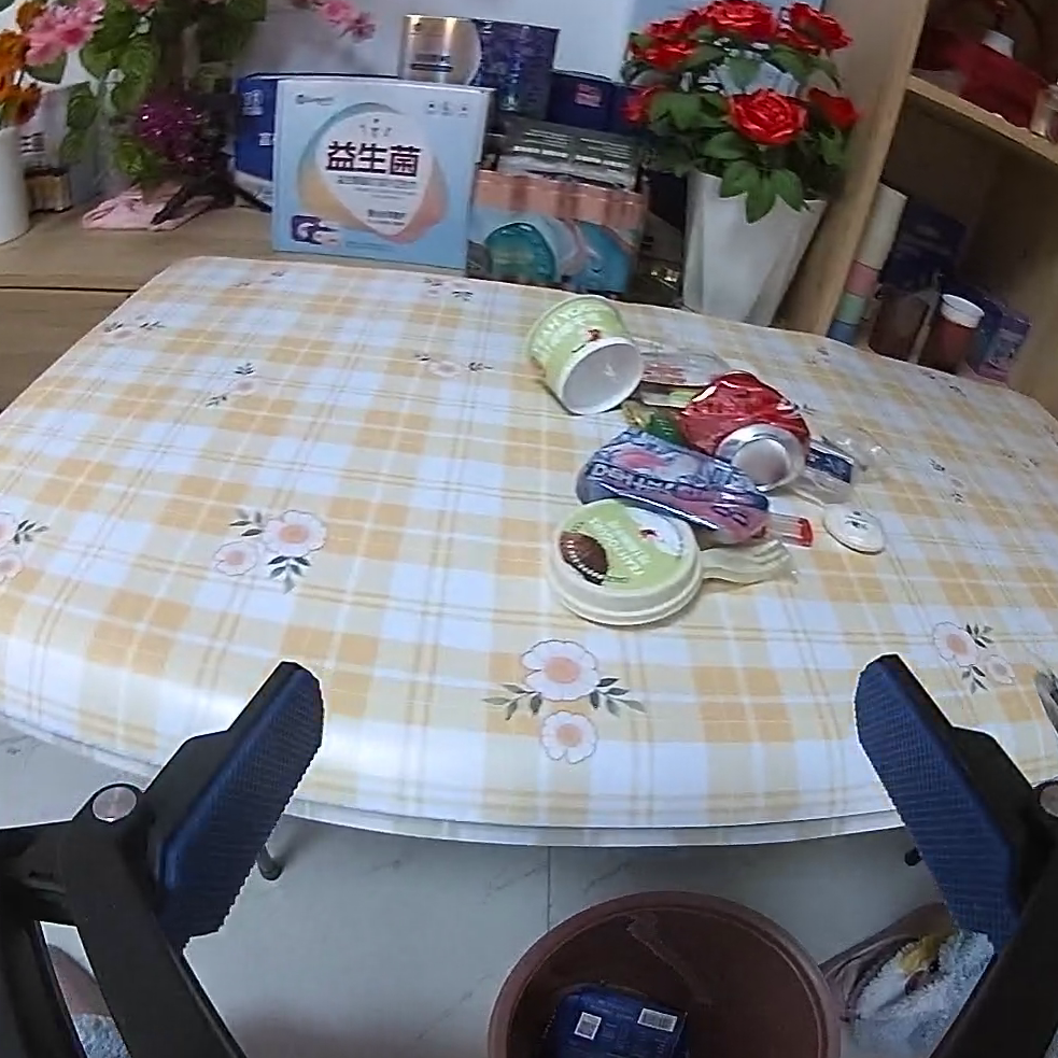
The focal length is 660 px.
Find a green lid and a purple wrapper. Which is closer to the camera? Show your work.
Green lid: pixel (622, 561), depth ≈ 36.0 cm
Purple wrapper: pixel (671, 485), depth ≈ 42.2 cm
Compare the depths: 36.0 < 42.2
Answer: green lid
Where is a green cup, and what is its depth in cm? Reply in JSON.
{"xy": [584, 351], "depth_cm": 47.9}
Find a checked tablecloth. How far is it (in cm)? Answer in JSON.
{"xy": [267, 512], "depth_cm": 36.9}
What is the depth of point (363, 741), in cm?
27.2
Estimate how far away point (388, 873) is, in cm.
63.1
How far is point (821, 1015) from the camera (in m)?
0.358
